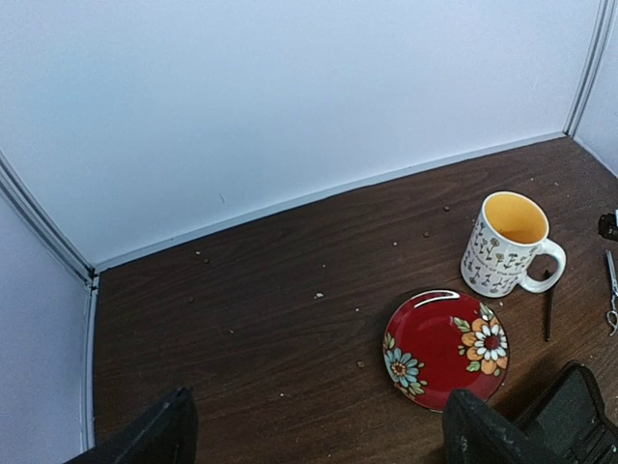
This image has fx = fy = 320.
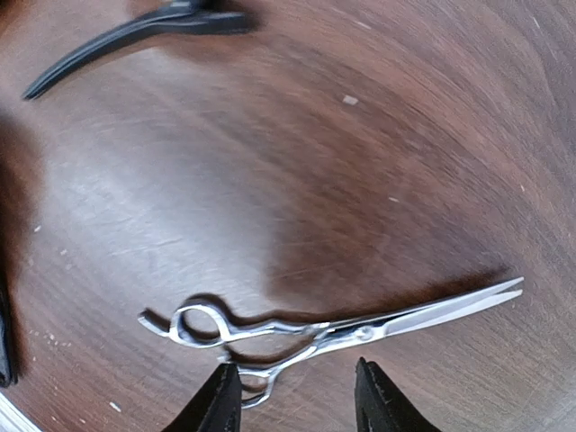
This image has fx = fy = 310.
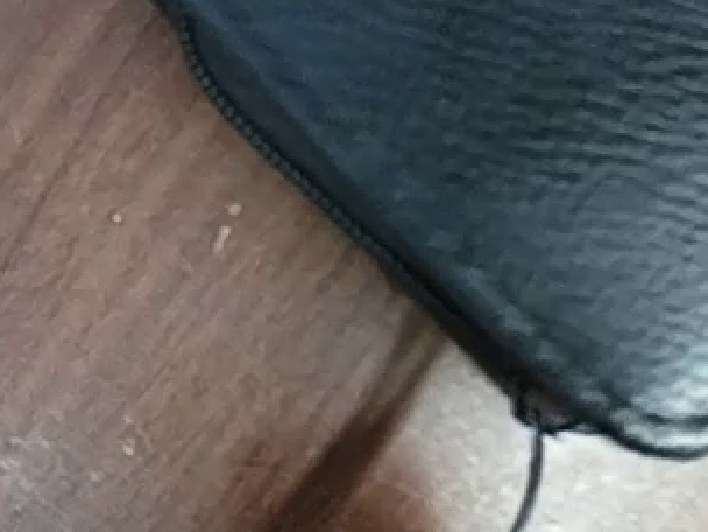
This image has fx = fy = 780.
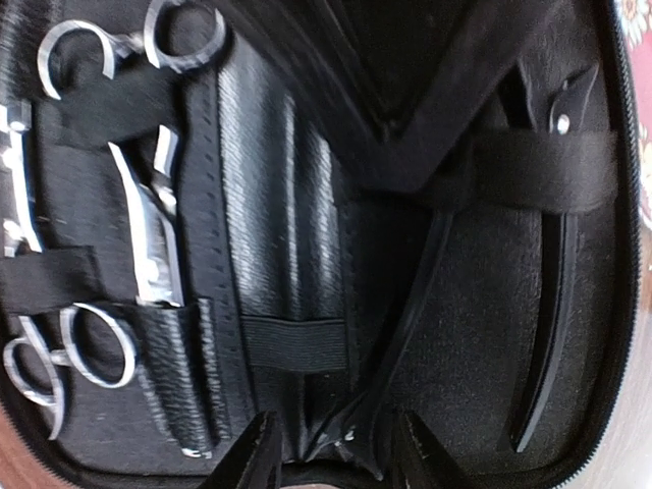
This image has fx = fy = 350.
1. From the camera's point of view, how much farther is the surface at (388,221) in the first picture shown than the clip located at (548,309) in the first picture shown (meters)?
0.136 metres.
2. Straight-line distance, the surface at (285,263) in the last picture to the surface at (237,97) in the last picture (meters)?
0.048 metres.
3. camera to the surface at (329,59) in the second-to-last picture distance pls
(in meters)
0.086 metres.
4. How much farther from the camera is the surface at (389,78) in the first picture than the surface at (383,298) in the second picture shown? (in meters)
0.342 metres.
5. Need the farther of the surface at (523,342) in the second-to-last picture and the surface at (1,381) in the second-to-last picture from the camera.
The surface at (1,381) in the second-to-last picture.
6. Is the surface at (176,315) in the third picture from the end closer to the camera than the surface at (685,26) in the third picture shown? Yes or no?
No.
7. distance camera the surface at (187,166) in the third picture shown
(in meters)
0.112 metres.
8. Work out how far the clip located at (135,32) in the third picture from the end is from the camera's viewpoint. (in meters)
0.088 metres.
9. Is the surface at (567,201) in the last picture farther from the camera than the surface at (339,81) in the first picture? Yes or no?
No.
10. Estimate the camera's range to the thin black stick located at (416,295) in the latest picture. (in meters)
0.094 metres.
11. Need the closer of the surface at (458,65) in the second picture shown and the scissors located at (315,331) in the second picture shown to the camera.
The surface at (458,65) in the second picture shown.
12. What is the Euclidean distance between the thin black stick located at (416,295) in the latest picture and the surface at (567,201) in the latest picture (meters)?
0.048 metres.
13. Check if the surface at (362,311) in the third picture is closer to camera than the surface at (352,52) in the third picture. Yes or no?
No.
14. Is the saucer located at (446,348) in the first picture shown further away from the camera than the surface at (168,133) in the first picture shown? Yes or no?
No.
